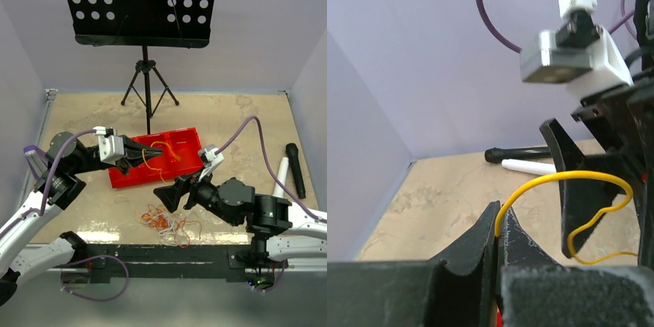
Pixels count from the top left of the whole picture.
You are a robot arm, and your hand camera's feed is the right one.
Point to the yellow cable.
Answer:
[565, 176]

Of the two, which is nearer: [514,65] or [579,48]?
[579,48]

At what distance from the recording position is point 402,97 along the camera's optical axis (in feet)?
2.90

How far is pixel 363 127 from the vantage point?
85.7cm

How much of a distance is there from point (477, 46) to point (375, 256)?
0.61 m

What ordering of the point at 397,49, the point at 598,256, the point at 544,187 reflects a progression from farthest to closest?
the point at 397,49
the point at 544,187
the point at 598,256

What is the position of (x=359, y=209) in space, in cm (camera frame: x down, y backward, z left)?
(13.6, -80.7, 37.8)

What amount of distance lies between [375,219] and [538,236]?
0.51m

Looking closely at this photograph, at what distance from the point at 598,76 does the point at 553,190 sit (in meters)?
0.53

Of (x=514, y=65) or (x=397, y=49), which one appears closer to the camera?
(x=514, y=65)

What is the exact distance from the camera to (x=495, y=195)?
73.8 cm

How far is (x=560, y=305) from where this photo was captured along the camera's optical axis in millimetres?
29

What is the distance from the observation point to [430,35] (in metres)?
0.73

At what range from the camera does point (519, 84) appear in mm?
755

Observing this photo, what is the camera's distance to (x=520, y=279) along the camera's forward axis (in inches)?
1.23

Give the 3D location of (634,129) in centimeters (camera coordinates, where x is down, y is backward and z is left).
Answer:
(-2.3, -17.0, -9.7)

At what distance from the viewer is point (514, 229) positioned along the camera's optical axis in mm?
101

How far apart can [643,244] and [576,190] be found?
86 millimetres
